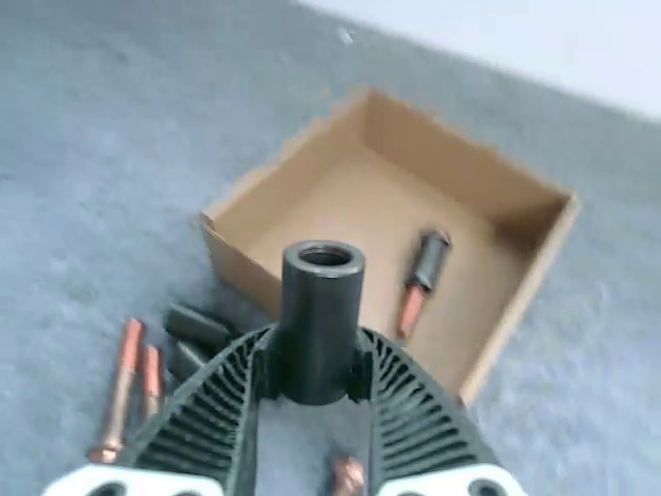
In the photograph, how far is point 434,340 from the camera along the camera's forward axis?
0.266 metres

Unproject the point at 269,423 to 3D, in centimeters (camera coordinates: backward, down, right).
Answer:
(-23.1, 8.6, -3.6)

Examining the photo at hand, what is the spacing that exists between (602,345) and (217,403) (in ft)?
0.847

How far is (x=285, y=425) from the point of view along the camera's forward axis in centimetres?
23.1

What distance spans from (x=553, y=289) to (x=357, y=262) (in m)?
0.232

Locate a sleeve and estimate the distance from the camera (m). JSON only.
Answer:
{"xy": [321, 311], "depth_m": 0.105}

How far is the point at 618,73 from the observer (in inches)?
15.71

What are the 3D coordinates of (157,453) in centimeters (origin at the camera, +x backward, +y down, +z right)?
(-7.9, 3.5, -3.1)

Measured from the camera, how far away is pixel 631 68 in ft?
1.286

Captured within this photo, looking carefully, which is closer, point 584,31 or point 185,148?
point 185,148

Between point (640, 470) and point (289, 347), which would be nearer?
point (289, 347)

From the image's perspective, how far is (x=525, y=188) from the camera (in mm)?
291

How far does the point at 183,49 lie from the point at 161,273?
22.5 centimetres

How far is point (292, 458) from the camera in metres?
0.222

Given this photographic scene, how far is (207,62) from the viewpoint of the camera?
392 mm

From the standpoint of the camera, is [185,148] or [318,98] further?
[318,98]

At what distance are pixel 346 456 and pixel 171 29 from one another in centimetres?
38.0

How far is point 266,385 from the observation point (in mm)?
111
